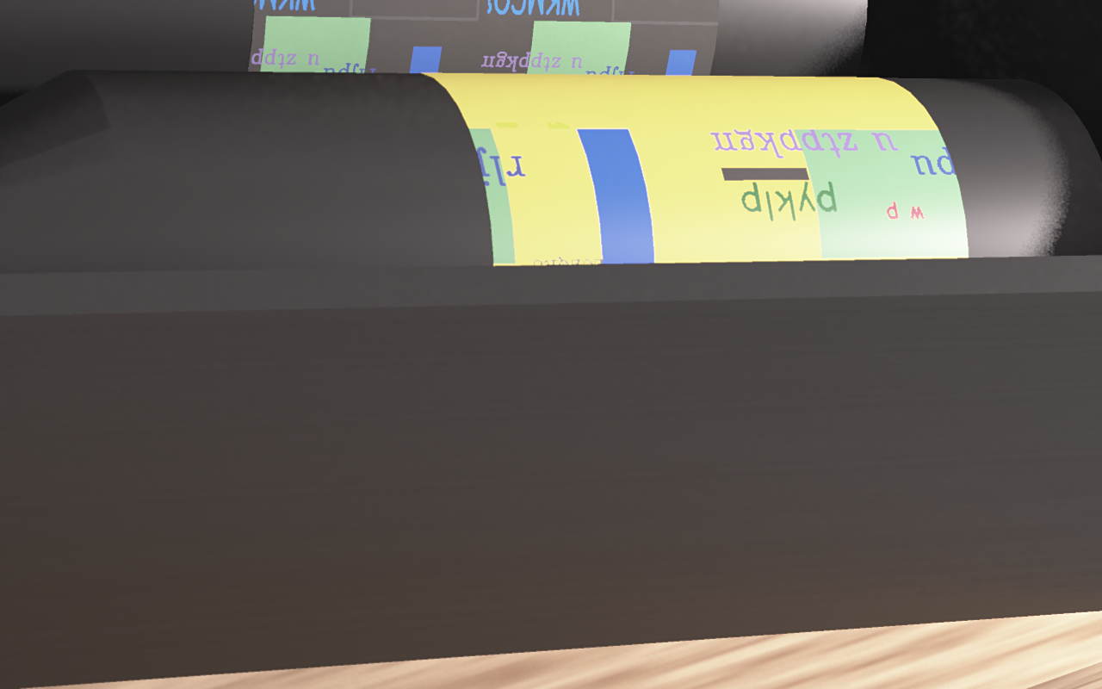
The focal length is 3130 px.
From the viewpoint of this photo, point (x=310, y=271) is 22.9 inches away.
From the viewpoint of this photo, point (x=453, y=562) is 25.8 inches away.
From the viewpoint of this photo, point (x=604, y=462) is 25.3 inches away.
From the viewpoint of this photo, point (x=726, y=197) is 26.6 inches away.
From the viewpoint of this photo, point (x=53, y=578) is 24.4 inches away.
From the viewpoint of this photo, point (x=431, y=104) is 26.2 inches away.
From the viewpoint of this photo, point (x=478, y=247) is 25.6 inches away.
